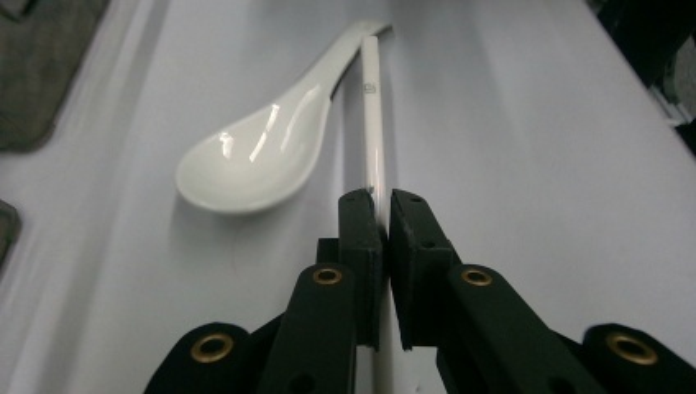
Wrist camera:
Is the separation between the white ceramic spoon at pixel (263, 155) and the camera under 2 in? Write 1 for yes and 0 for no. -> 0
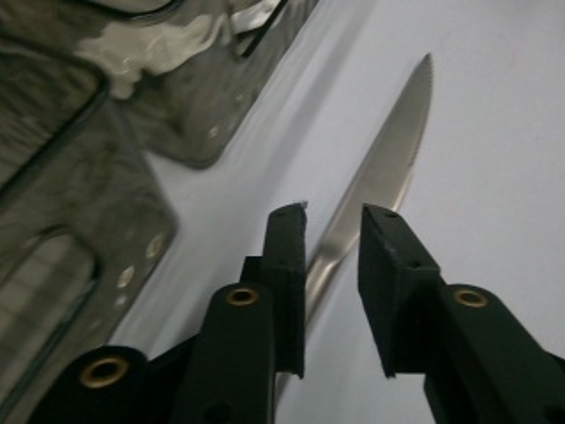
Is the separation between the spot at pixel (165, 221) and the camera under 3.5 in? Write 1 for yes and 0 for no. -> 0
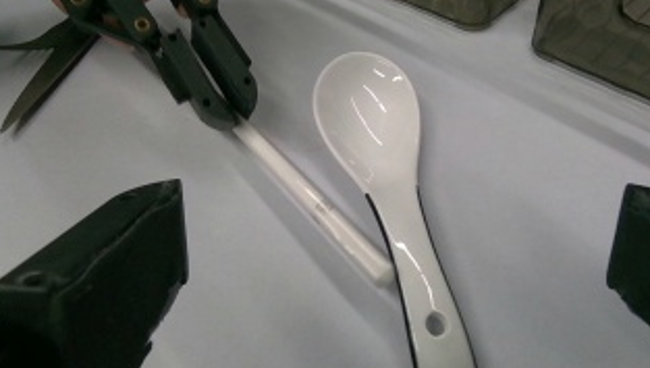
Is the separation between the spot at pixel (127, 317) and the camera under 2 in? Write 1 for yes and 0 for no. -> 0
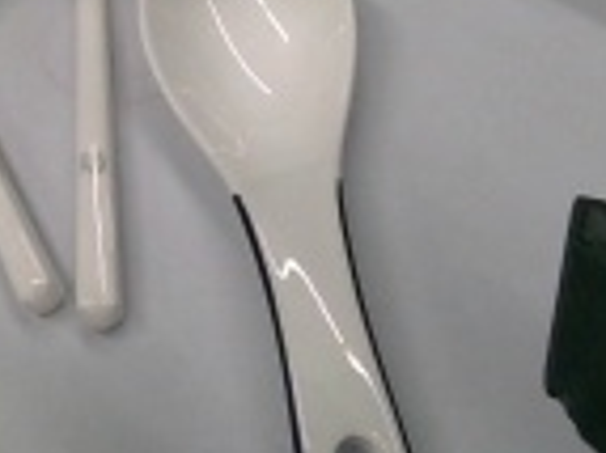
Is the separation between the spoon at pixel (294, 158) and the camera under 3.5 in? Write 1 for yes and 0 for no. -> 0
